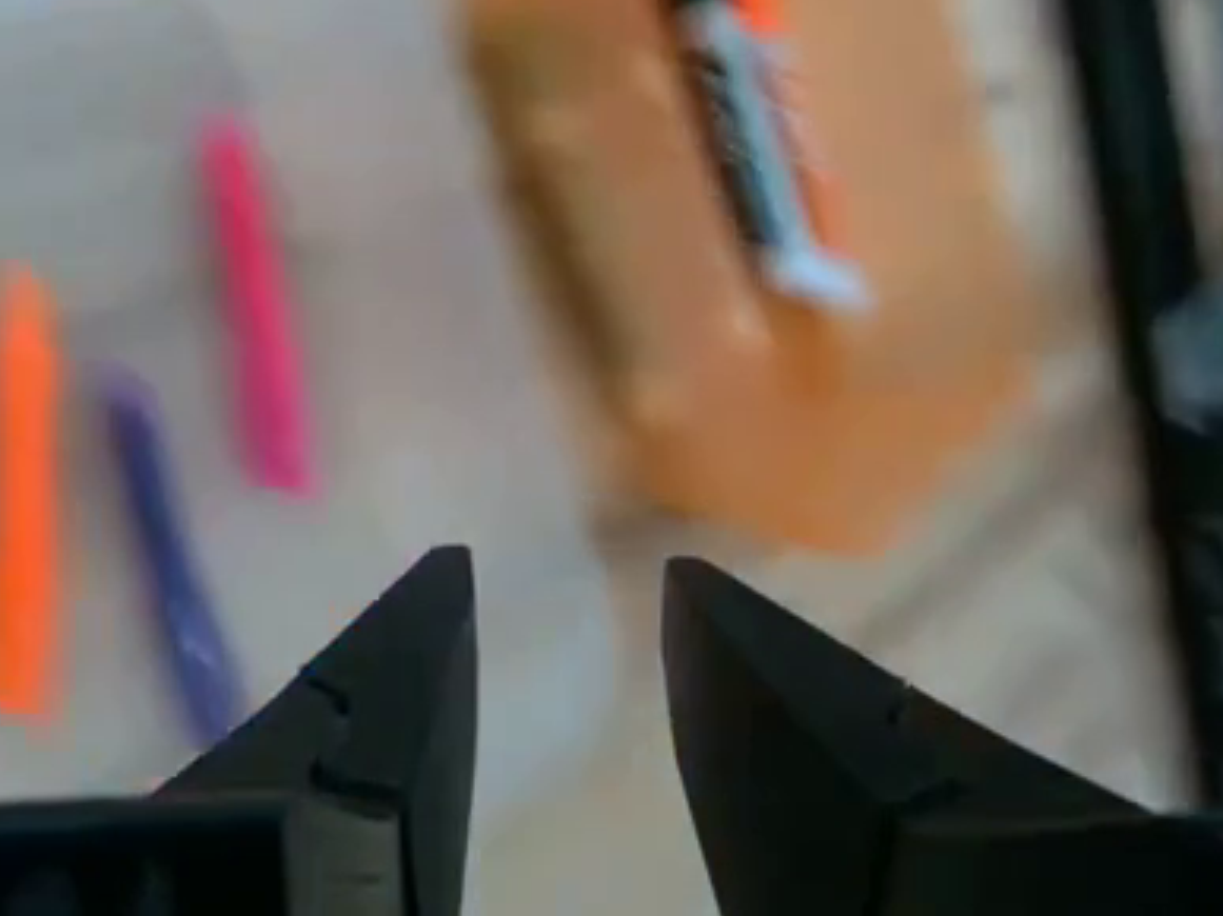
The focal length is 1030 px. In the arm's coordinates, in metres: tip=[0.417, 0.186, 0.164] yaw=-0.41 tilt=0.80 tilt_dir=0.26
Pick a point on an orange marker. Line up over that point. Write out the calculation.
Orange marker: at (14, 652)
Spot straight below the gripper: (123, 568)
Gap right in the image ≈ -0.022 m
Gap up in the image ≈ -0.016 m
Image right, in the arm's axes = (cos(yaw), sin(yaw)) = (cos(-0.41), sin(-0.41)) = (0.917, -0.399)
Image up, in the arm's axes = (-sin(yaw), cos(yaw)) = (0.399, 0.917)
Move = gap right × image right + gap up × image up = -0.022 × (0.917, -0.399) + (-0.016) × (0.399, 0.917) = (-0.027, -0.006) m
Goal = tip + move = (0.417, 0.186) + (-0.027, -0.006) = (0.390, 0.180) m
Length of the move = √((-0.027)² + (-0.006)²) = 0.028 m
Already lined up (within 0.02 m)? 0.028 ≥ 0.02, so no
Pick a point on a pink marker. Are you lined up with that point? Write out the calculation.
Pink marker: at (260, 304)
Spot straight below the gripper: (123, 568)
Gap right in the image ≈ 0.026 m
Gap up in the image ≈ 0.060 m
Image right, in the arm's axes = (cos(yaw), sin(yaw)) = (cos(-0.41), sin(-0.41)) = (0.917, -0.399)
Image up, in the arm's axes = (-sin(yaw), cos(yaw)) = (0.399, 0.917)
Move = gap right × image right + gap up × image up = 0.026 × (0.917, -0.399) + 0.060 × (0.399, 0.917) = (0.048, 0.045) m
Goal = tip + move = (0.417, 0.186) + (0.048, 0.045) = (0.465, 0.231) m
Length of the move = √(0.048² + 0.045²) = 0.066 m
Lined up (within 0.02 m)? 0.066 ≥ 0.02, so no
